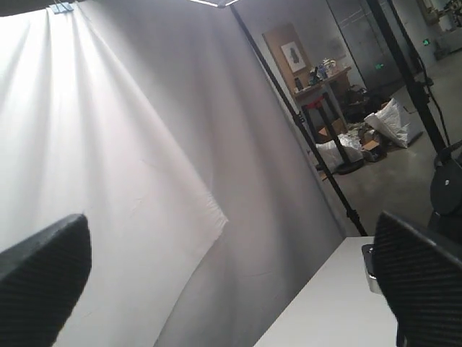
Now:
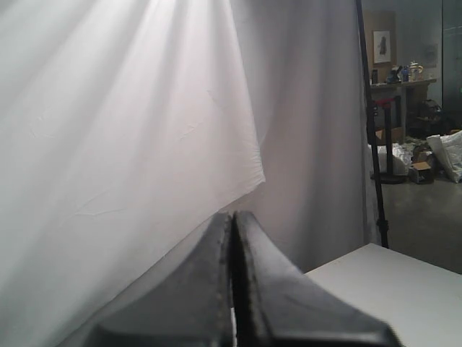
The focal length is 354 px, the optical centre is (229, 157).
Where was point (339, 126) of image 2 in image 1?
[276, 143]
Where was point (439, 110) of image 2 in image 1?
[364, 91]
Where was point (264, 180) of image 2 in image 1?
[227, 220]
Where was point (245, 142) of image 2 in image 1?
[195, 192]
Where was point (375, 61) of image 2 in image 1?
[293, 70]
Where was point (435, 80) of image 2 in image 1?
[350, 67]
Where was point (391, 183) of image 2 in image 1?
[353, 170]
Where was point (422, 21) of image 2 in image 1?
[317, 23]
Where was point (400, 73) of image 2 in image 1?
[318, 73]
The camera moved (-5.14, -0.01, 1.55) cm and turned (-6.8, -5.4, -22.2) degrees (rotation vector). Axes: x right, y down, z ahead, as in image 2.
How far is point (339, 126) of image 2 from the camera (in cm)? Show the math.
Match in image 1: (276, 143)
Lens distortion: small
Corrected for the turn = (276, 143) rotated by (6.8, 5.4, 22.2) degrees = (320, 127)
Parallax in x = 320 - 339 = -19 px
Pixels from centre = 320 - 229 = 91 px
Depth = (focal length · move right - pixels from centre · move ahead) / parallax = (354 · (-5.14) - 91 · 1.55) / (-19) = (-1819.56 - 141.05) / (-19) = -1960.61 / (-19) = 103.2 cm
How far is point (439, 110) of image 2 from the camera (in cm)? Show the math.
Match in image 1: (364, 91)
Lens distortion: small
Corrected for the turn = (364, 91) rotated by (6.8, 5.4, 22.2) degrees = (431, 111)
Parallax in x = 431 - 439 = -8 px, too small to triangulate
Depth by eye ≈ 338.2 cm
